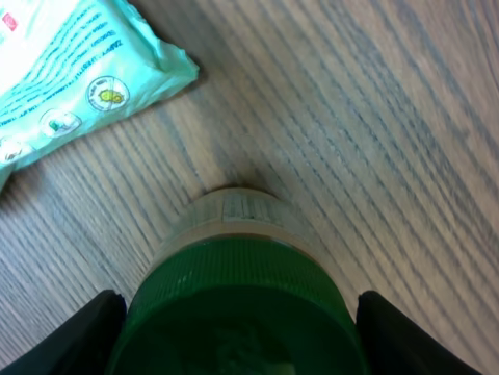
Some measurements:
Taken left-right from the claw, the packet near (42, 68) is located 0.071 m to the left.
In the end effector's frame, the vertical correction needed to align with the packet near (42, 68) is 0.060 m up.
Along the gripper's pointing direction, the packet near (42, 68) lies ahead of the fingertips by 0.048 m.
